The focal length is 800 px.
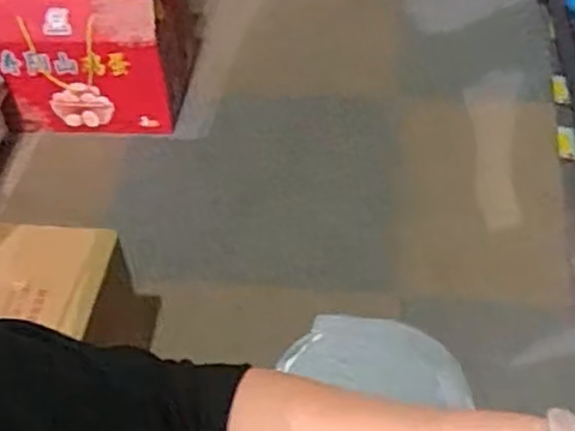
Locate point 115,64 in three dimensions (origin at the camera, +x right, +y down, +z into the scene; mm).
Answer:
(-308, -271, 1426)

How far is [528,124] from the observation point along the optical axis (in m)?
1.57

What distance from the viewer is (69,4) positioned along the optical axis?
1.43 meters

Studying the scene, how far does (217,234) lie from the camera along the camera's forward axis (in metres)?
1.52

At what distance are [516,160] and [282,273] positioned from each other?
0.49 m

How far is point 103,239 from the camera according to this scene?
3.357 feet

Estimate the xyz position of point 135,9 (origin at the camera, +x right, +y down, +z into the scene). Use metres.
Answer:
(-0.266, -0.360, 1.389)

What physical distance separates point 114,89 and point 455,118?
67.6 centimetres

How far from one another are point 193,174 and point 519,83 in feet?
2.35

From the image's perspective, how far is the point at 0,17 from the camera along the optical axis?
141.6cm

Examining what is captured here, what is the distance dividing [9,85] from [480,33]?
1016 millimetres

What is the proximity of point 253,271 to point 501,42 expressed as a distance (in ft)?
2.54

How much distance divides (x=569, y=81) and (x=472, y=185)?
0.31 meters

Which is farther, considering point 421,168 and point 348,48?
point 348,48

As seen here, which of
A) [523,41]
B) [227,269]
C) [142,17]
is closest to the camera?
[142,17]

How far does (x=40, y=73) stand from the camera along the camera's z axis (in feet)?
4.76

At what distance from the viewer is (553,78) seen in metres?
1.65

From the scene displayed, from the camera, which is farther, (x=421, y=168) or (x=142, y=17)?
(x=421, y=168)

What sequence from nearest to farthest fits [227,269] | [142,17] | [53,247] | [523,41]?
[53,247] → [142,17] → [227,269] → [523,41]

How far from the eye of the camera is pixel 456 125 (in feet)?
5.29

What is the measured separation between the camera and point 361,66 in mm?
1856

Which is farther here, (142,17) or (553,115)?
(553,115)

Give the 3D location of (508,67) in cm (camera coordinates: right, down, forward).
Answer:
(47.6, -31.8, 174.6)
